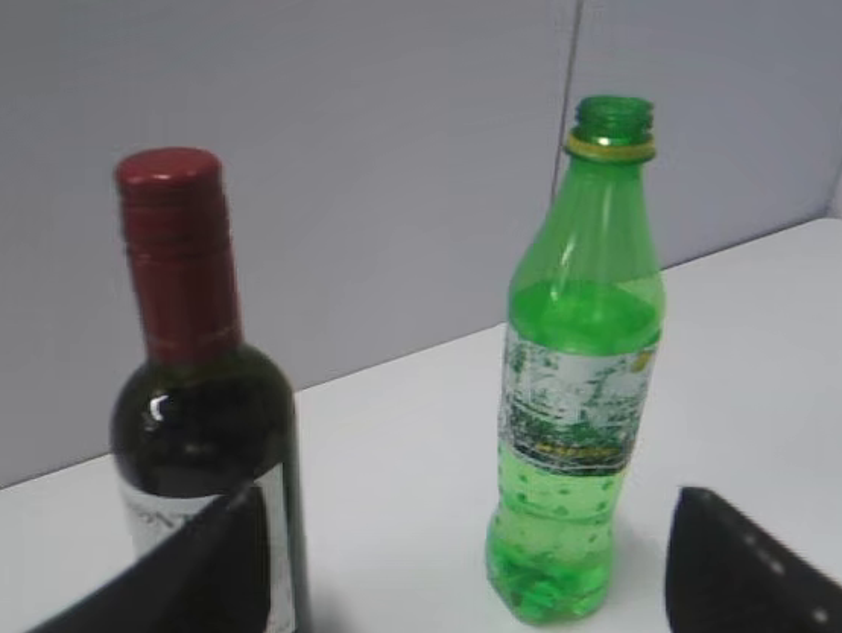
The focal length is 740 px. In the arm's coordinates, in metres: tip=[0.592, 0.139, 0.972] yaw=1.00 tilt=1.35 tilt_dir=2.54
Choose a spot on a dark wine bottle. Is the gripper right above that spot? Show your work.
Dark wine bottle: pixel (207, 442)
Spot straight below the gripper: below the picture
Error right in the picture ≈ -0.066 m
Error up in the picture ≈ 0.078 m
Picture right, in the arm's axes = (cos(yaw), sin(yaw)) = (cos(1.00), sin(1.00)) = (0.540, 0.841)
Picture up, in the arm's axes = (-sin(yaw), cos(yaw)) = (-0.841, 0.540)
Move = error right × picture right + error up × picture up = -0.066 × (0.540, 0.841) + 0.078 × (-0.841, 0.540) = (-0.101, -0.013) m
Target = tip + move = (0.592, 0.139) + (-0.101, -0.013) = (0.491, 0.126) m
Length of the move = √((-0.101)² + (-0.013)²) = 0.102 m
Lined up (within 0.02 m)? 0.102 ≥ 0.02, so no
